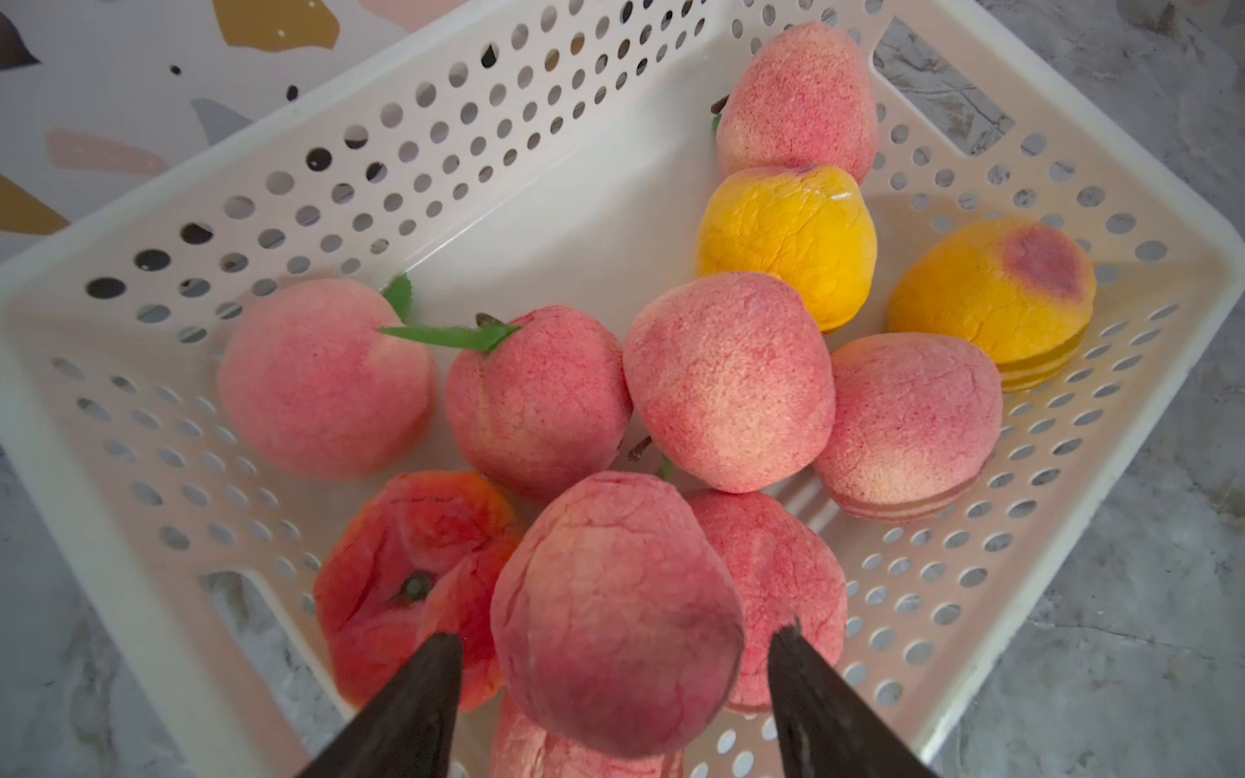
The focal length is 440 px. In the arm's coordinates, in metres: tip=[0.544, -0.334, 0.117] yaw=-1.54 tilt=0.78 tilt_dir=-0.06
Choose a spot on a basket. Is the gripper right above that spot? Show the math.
Basket: at (169, 483)
Where the gripper would land: (616, 653)
Offset right in the picture ≈ -0.143 m
Offset up in the picture ≈ 0.040 m
Picture right, in the arm's axes = (cos(yaw), sin(yaw)) = (cos(-1.54), sin(-1.54)) = (0.031, -1.000)
Picture up, in the arm's axes = (-sin(yaw), cos(yaw)) = (1.000, 0.031)
Move = offset right · picture right + offset up · picture up = -0.143 · (0.031, -1.000) + 0.040 · (1.000, 0.031) = (0.036, 0.144) m
Goal = tip + move = (0.544, -0.334) + (0.036, 0.144) = (0.580, -0.190) m
Length of the move = √(0.036² + 0.144²) = 0.148 m
Lined up (within 0.02 m)? 0.148 ≥ 0.02, so no
